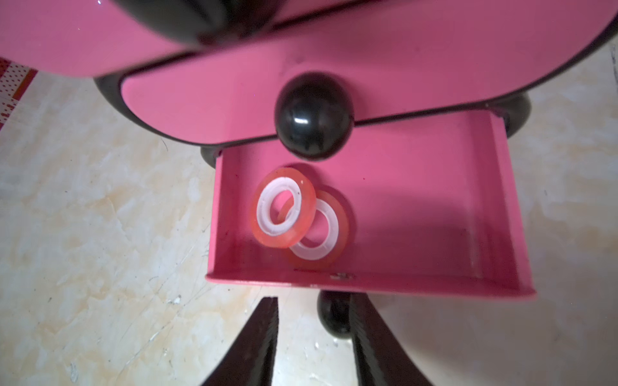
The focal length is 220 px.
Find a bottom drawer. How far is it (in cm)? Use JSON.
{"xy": [419, 177], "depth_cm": 14.4}
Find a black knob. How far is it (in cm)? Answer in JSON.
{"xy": [314, 111], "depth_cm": 7.4}
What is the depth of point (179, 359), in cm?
17.0
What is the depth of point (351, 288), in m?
0.11
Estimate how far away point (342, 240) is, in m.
0.14
